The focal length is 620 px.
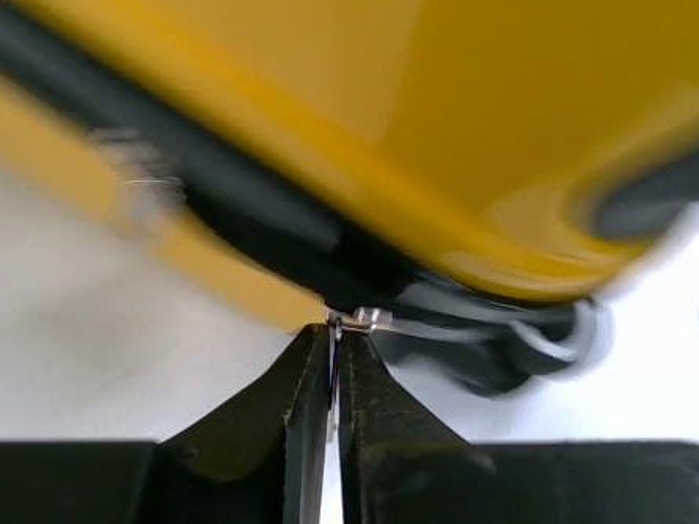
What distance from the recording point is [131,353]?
222 mm

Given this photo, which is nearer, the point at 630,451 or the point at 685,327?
the point at 630,451

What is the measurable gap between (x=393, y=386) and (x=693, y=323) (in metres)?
0.288

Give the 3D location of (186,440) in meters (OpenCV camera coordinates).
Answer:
(-0.022, 0.024, 0.081)

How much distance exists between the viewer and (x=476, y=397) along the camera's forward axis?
26.5 centimetres

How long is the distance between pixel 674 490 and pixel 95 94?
11.6cm

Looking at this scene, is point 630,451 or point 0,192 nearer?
point 630,451

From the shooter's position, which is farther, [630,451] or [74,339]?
[74,339]

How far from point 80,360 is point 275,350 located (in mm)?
70

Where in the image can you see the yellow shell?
(478,74)

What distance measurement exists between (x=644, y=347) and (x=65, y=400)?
26.8 centimetres

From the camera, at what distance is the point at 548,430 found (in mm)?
276

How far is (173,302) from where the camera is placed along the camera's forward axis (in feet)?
0.761

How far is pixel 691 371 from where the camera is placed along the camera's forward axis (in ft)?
1.044

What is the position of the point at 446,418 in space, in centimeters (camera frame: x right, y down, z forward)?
(4.1, 6.6, 26.0)

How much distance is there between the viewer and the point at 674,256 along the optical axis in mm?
333

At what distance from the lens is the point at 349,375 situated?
0.107 meters

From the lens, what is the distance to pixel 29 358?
0.210 metres
